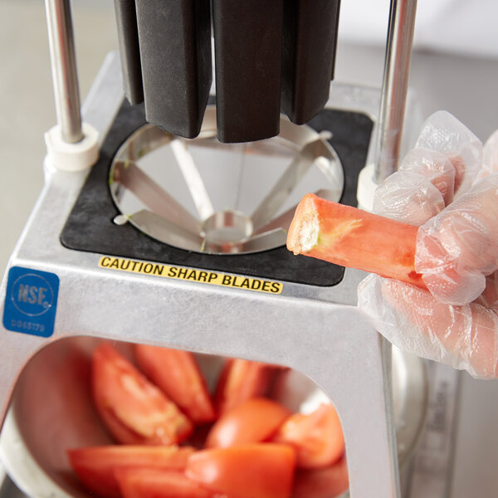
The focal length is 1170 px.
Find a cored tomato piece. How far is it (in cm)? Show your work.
Position in the image: (134, 402)
Endpoints: (92, 356), (173, 443)
Span in the image = sqrt((173 - 92)^2 + (443 - 356)^2) = 119 px
Physical span: about 5.5 cm
Depth = focal length * physical span / span in the image = 1170 * 5.5 / 119 = 54.1 cm
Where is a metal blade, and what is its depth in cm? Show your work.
Position in the image: (285, 183)
Endpoints: (254, 227), (319, 139)
Span in the image = sqrt((319 - 254)^2 + (227 - 139)^2) = 109 px
Physical span: about 5.0 cm
Depth = focal length * physical span / span in the image = 1170 * 5.0 / 109 = 53.7 cm
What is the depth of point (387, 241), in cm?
41.3
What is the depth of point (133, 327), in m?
0.458
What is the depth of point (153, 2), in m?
0.405
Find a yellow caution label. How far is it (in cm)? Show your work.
Position in the image: (190, 274)
Endpoints: (99, 261), (283, 287)
Span in the image = sqrt((283 - 99)^2 + (287 - 261)^2) = 186 px
Physical span: about 7.2 cm
Depth = focal length * physical span / span in the image = 1170 * 7.2 / 186 = 45.3 cm
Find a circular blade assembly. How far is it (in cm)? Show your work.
Position in the image: (222, 186)
Endpoints: (112, 192), (343, 178)
Span in the image = sqrt((343 - 112)^2 + (192 - 178)^2) = 231 px
Physical span: about 10.6 cm
Depth = focal length * physical span / span in the image = 1170 * 10.6 / 231 = 53.7 cm
